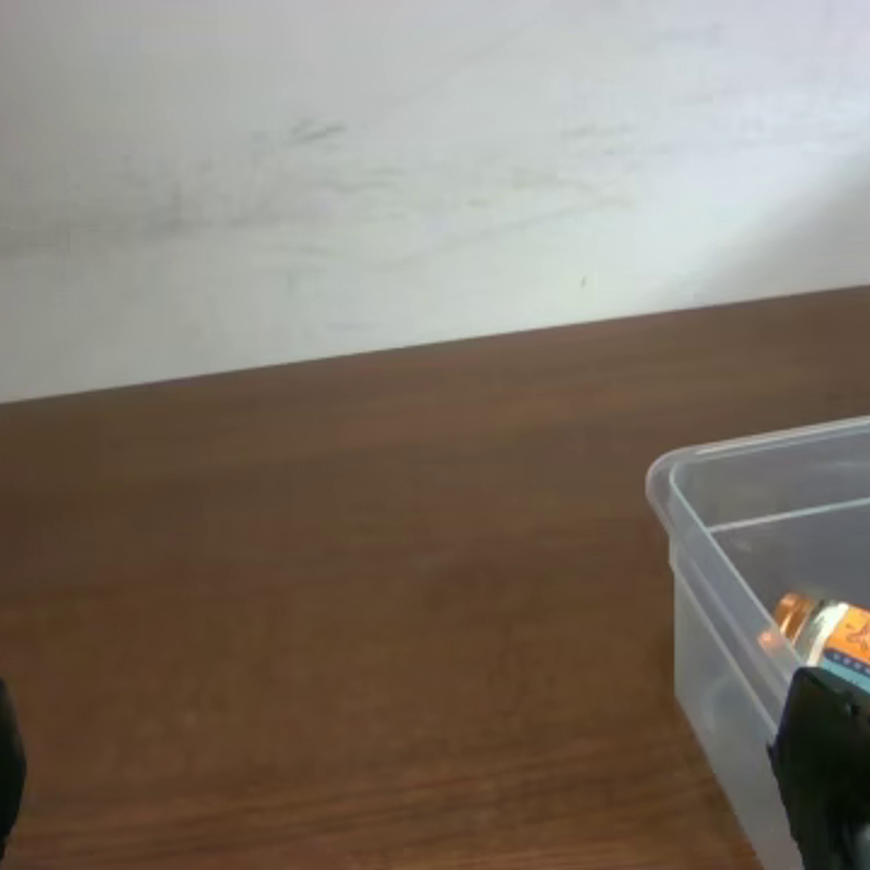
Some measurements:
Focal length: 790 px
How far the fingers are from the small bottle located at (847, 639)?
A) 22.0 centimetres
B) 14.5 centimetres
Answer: A
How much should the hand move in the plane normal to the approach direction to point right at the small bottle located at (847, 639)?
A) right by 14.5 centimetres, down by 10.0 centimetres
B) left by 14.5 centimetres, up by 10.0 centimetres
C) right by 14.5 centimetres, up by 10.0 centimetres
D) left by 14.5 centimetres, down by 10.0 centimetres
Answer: A
